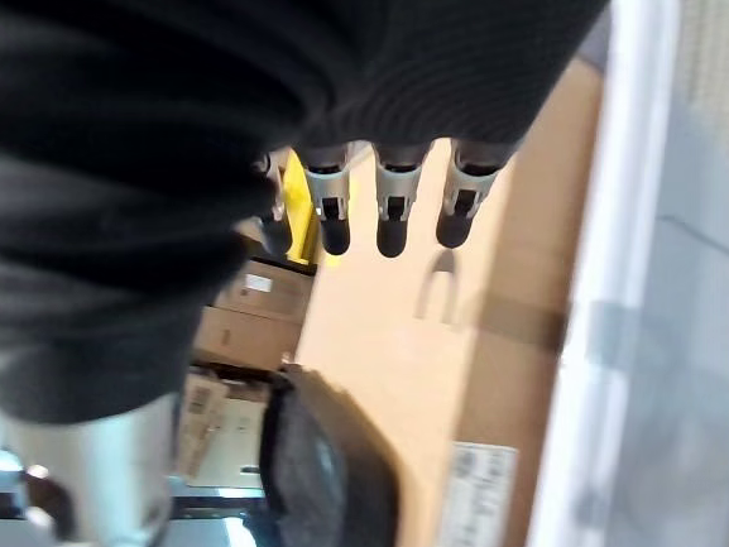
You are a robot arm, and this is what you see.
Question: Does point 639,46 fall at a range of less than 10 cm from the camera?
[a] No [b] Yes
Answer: [a]

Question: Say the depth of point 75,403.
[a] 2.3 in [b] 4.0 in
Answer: [a]

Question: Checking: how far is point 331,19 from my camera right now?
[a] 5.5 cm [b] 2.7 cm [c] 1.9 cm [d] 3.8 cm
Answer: [a]

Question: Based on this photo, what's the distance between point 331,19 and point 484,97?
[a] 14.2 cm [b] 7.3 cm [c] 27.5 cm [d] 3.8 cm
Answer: [d]

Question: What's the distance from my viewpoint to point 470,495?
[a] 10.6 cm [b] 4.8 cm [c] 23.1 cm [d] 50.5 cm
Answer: [c]

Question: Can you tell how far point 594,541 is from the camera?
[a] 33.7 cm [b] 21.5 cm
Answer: [b]

